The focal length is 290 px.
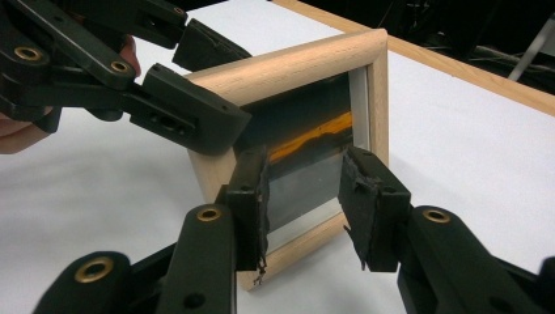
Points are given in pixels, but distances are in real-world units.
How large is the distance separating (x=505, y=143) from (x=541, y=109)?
5.48 inches

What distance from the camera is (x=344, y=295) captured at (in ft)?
0.568

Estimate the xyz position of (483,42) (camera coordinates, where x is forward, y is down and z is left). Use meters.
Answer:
(1.756, -0.711, -1.286)

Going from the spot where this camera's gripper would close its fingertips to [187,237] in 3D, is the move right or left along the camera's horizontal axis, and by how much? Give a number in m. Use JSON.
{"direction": "left", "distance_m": 0.027}

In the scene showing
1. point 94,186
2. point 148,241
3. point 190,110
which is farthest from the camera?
point 94,186

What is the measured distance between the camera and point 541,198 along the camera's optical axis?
0.752 ft

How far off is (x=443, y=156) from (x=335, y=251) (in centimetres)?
14.6

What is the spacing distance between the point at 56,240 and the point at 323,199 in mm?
182

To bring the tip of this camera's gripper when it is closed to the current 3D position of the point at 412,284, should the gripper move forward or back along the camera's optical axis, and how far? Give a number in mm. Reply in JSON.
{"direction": "back", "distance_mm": 45}

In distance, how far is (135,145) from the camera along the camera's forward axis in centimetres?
25.6

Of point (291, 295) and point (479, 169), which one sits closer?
point (291, 295)

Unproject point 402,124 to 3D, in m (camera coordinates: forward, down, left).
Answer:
(0.290, -0.032, -0.128)

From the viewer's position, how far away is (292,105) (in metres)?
0.135

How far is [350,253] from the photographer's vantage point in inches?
7.55

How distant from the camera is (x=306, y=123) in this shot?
0.149m

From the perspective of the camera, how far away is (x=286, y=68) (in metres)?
0.118

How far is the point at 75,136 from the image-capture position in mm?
263

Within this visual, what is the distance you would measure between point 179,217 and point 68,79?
140 mm

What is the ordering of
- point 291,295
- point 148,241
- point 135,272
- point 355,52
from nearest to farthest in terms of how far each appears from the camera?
1. point 135,272
2. point 355,52
3. point 291,295
4. point 148,241

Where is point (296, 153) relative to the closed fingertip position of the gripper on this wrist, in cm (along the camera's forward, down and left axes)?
(4.2, -0.8, -0.2)

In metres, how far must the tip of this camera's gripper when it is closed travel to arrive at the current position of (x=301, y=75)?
0.044

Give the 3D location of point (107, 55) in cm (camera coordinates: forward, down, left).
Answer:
(9.3, -3.3, 5.5)

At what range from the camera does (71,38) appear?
0.288ft

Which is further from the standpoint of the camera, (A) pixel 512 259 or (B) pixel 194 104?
(A) pixel 512 259

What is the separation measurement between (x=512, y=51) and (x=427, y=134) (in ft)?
6.422

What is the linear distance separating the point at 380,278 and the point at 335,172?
74mm

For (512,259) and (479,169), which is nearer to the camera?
(512,259)
